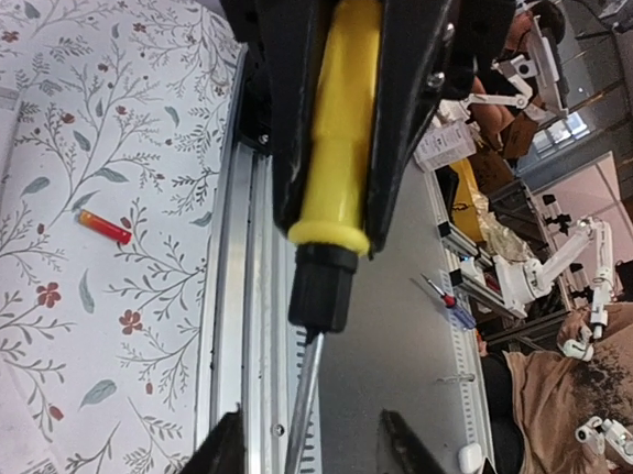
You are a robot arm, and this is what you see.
shallower of pixel [110, 279] and pixel [548, 373]: Pixel [110, 279]
shallower of pixel [304, 312] and pixel [569, 78]: Pixel [304, 312]
shallower of pixel [592, 47] and pixel [282, 353]: Pixel [282, 353]
pixel [167, 98] depth value: 14 inches
